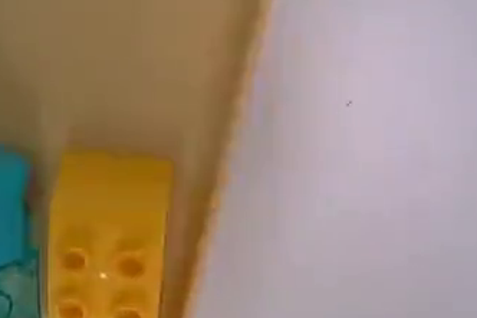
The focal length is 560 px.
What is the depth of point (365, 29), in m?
0.152
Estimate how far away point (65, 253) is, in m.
0.155
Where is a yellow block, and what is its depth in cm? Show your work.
Pixel: (111, 245)
Endpoints: (49, 243), (165, 255)
Apparent span = √((165 − 49)² + (255 − 243)²) = 117 px
True span ≈ 3.2 cm
Depth = focal length × true span / apparent span = 560 × 3.2 / 117 = 15.3 cm
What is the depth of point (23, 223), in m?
0.163
